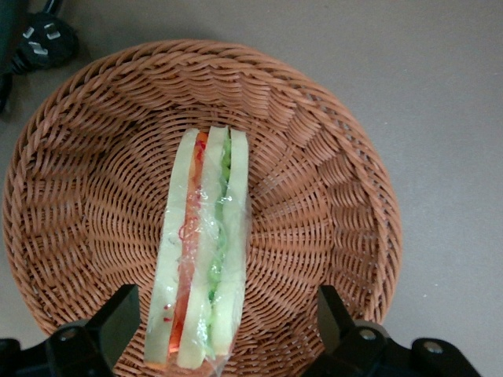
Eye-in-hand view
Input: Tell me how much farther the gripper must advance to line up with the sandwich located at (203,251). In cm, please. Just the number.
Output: 1.1
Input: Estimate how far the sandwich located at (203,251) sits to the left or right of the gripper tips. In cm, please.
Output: 1.6 left
